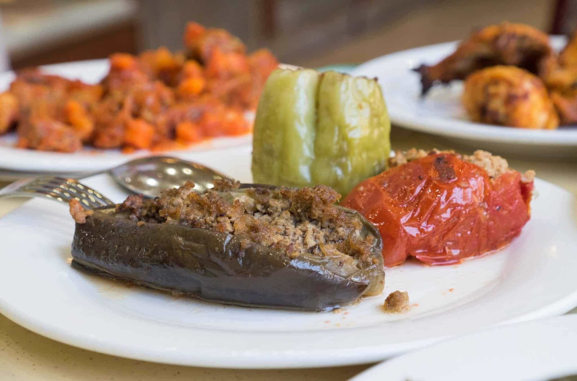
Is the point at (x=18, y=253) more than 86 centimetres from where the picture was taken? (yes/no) no
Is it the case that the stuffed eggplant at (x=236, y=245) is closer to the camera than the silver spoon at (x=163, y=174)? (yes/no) yes
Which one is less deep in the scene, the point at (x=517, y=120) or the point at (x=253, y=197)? the point at (x=253, y=197)
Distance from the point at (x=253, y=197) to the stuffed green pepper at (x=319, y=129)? approximately 7.4 centimetres
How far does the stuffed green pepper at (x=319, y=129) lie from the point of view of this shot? approximately 47.2 centimetres
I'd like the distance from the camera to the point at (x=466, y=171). approximately 43.1 centimetres
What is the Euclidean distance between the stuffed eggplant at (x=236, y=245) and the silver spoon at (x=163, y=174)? approximately 13.1 centimetres
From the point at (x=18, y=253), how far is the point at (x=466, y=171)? approximately 19.7 centimetres
